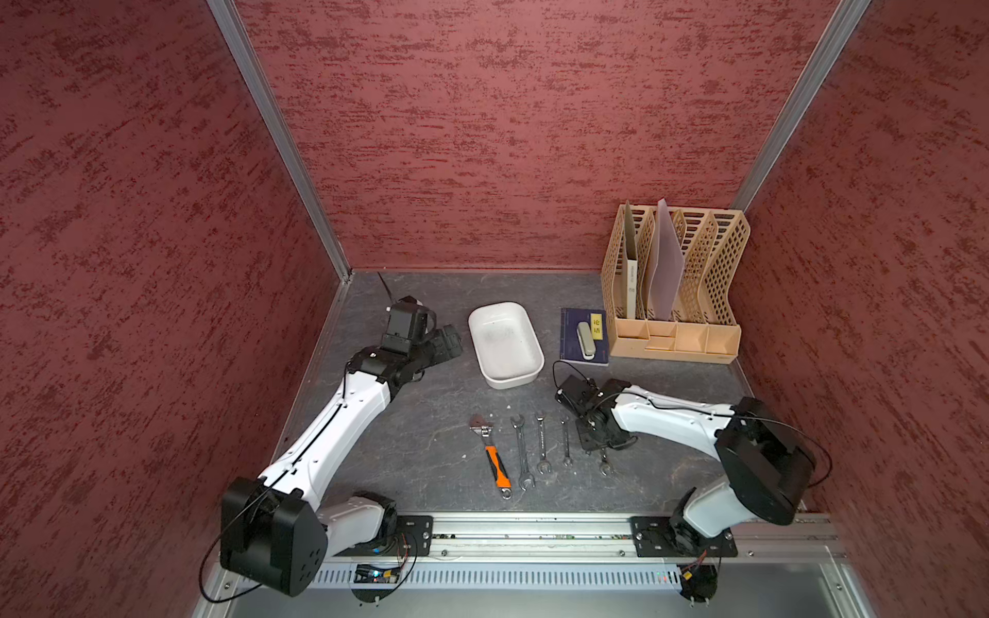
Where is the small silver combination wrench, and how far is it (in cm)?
(567, 458), 86.0 cm
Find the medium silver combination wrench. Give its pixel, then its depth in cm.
(544, 466), 84.2 cm
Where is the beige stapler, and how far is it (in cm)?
(583, 333), 103.5 cm
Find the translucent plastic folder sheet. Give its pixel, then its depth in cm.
(666, 278), 97.5 cm
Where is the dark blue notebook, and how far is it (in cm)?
(570, 349), 103.5 cm
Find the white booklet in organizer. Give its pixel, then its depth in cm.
(633, 264), 85.8 cm
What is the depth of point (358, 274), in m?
1.231
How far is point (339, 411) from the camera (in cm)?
49.1
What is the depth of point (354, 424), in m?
0.492
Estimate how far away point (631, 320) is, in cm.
100.5
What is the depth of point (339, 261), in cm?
120.7
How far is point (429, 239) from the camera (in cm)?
116.3
